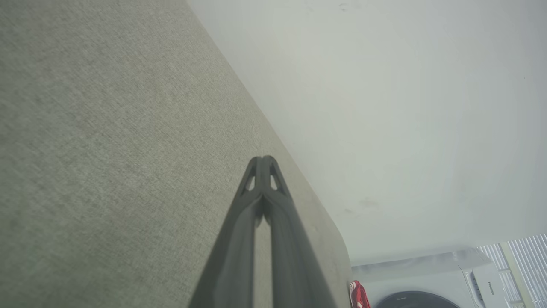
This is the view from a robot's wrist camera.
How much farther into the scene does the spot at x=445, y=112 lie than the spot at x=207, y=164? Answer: 15.5 inches.
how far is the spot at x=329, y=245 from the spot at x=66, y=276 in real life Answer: 17.9 inches.
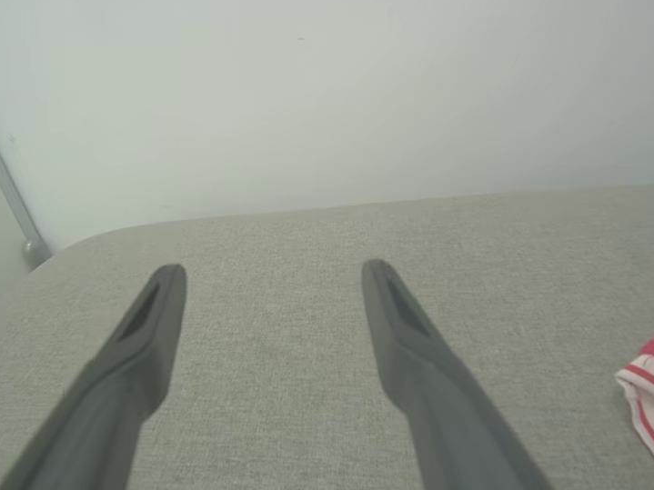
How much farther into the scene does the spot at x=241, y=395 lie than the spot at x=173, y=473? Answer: 1.5 inches.
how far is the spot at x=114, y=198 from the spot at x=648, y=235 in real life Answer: 29.7 inches.
